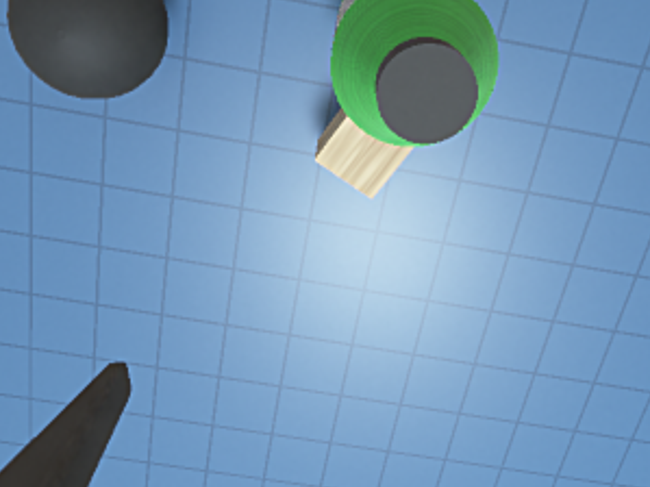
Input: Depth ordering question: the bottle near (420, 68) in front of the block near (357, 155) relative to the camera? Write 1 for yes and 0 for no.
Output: 1
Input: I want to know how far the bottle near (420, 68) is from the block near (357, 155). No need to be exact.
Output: 13 centimeters
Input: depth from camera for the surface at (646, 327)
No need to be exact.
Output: 40 centimeters
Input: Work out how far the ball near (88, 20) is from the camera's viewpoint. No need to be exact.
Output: 27 centimeters
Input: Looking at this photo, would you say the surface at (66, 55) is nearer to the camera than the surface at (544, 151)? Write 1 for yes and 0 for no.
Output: 1
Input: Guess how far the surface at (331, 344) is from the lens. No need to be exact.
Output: 41 centimeters
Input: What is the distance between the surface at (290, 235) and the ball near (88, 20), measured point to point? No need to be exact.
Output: 16 centimeters
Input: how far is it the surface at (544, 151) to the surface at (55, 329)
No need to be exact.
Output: 30 centimeters
